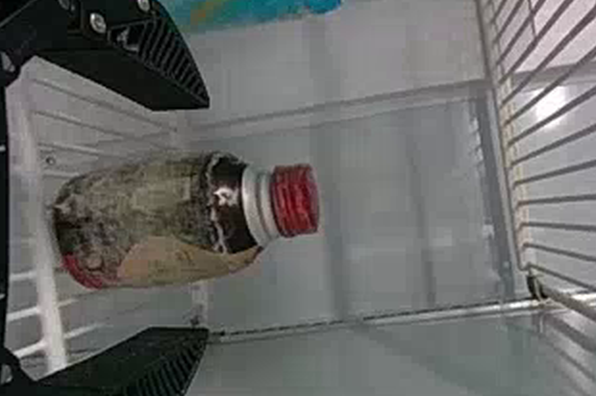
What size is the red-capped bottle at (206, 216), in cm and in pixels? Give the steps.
Actual span ≈ 13.1 cm
Edges: (57, 234), (316, 203)
Span in pixels = √((316 − 57)² + (234 − 203)²) = 261 px
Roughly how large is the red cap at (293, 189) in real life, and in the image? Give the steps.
Actual span ≈ 3.4 cm
Edges: (290, 166), (299, 232)
Span in pixels = √((299 − 290)² + (232 − 166)²) = 67 px
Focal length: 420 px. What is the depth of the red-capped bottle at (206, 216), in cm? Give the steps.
Depth = focal length × actual span / span in pixels = 420 × 13.1 / 261 = 21.1 cm
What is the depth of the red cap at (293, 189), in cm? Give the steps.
Depth = focal length × actual span / span in pixels = 420 × 3.4 / 67 = 21.3 cm
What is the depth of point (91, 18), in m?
0.115
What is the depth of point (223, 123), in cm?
38.0
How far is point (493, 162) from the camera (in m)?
0.376
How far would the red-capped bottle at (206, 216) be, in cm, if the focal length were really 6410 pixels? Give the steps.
Depth = focal length × actual span / span in pixels = 6410 × 13.1 / 261 = 321.7 cm
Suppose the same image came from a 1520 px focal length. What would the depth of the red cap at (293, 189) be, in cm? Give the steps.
Depth = focal length × actual span / span in pixels = 1520 × 3.4 / 67 = 77.1 cm
